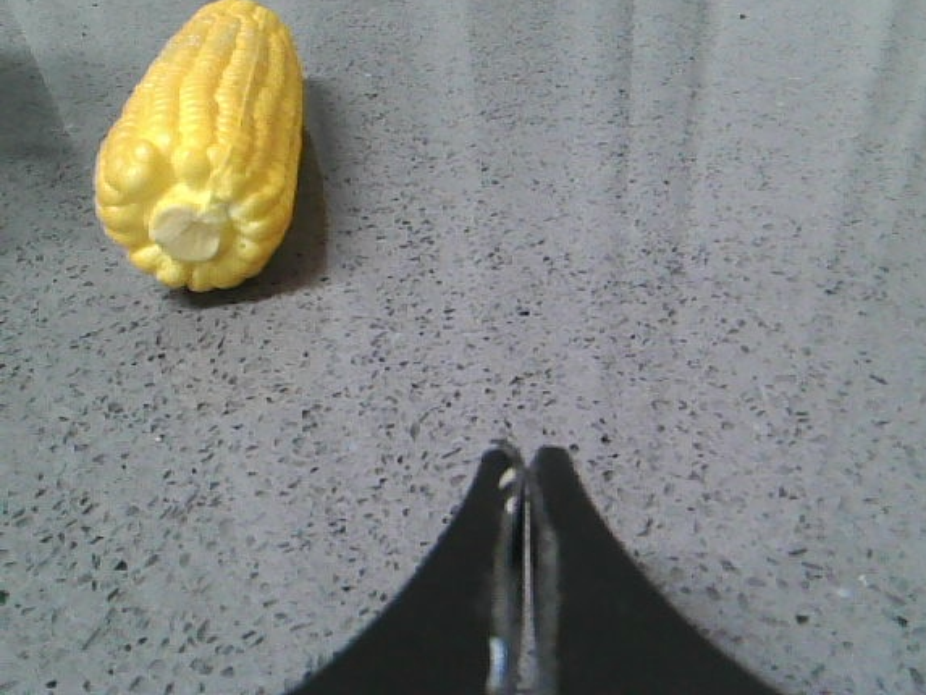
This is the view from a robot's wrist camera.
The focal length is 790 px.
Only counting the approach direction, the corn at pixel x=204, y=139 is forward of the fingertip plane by 4.1 inches.
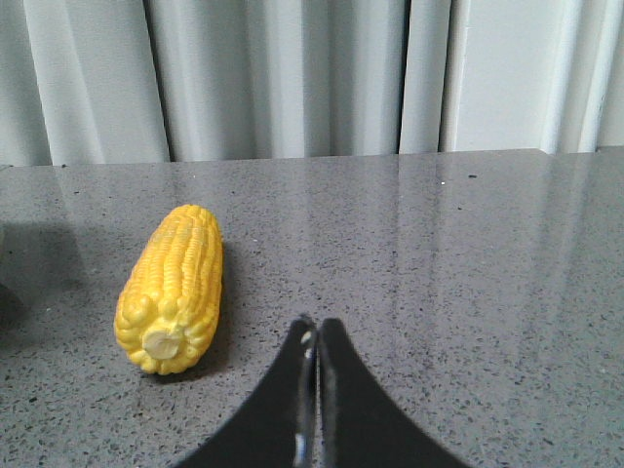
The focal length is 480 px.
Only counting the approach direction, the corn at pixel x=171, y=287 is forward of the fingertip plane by 4.3 inches.
